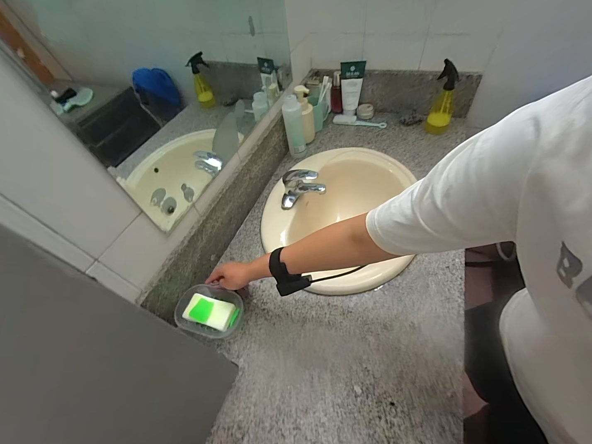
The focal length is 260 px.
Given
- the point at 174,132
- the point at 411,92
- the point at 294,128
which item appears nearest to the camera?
the point at 294,128

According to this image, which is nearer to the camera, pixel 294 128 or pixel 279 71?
pixel 294 128

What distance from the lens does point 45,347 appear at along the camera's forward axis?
1.415ft

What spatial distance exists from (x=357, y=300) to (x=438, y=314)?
6.60 inches

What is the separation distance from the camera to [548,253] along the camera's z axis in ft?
0.740

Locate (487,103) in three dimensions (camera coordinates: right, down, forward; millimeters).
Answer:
(651, -402, 874)

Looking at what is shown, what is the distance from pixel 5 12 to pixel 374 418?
1.988 m

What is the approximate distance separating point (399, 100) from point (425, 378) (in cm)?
91.6

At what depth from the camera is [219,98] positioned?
121.4cm

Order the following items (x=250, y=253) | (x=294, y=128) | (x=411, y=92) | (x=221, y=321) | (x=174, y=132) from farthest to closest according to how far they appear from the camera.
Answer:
(x=174, y=132) → (x=411, y=92) → (x=294, y=128) → (x=250, y=253) → (x=221, y=321)

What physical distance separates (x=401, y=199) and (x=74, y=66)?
1684mm

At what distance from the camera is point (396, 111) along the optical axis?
1003mm

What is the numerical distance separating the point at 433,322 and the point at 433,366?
8.4 cm

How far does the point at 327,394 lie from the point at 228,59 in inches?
47.10

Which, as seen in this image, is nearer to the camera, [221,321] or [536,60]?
[221,321]

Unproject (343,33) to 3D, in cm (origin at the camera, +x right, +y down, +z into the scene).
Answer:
(16.3, -64.1, 87.5)

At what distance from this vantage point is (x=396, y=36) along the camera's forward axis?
0.871m

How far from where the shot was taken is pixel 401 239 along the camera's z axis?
1.103 feet

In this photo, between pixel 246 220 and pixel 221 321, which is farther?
pixel 246 220

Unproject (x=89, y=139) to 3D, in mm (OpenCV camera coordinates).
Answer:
(-893, -358, 1112)

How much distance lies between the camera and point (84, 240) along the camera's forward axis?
384 mm

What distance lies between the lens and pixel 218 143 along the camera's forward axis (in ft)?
2.640

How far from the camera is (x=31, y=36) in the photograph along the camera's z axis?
46.22 inches
